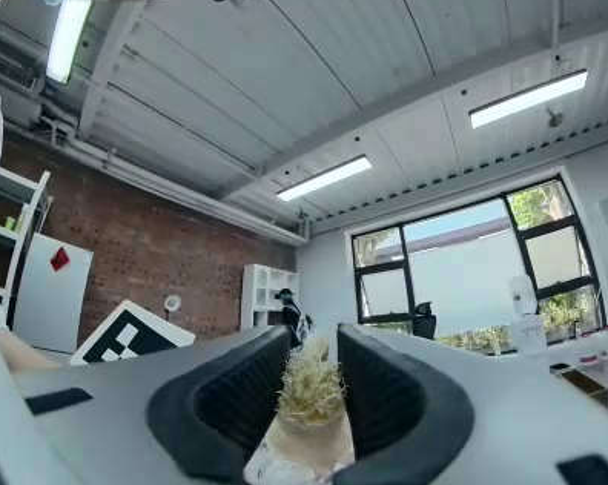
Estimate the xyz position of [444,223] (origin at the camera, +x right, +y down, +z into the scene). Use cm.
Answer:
(221.2, -26.0, 330.0)

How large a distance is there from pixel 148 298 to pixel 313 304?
8.952ft

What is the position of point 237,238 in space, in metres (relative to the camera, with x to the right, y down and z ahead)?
(-1.081, -0.051, 3.701)

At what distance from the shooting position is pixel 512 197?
266.2 cm

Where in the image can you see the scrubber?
(312, 389)

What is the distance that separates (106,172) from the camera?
206.5 centimetres

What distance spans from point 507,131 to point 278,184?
10.173 ft

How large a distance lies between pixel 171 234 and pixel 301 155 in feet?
6.49

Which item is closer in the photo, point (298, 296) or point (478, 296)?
point (478, 296)

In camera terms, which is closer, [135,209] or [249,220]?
[135,209]

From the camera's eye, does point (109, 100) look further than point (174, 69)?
Yes

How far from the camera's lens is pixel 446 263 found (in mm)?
3180

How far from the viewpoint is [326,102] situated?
1.88 m

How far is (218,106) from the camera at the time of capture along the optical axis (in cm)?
190.5

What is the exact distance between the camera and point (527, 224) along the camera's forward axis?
2.48 m

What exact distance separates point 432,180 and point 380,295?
2030mm

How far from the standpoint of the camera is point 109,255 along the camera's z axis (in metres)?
2.20

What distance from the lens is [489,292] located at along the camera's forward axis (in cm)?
271.1
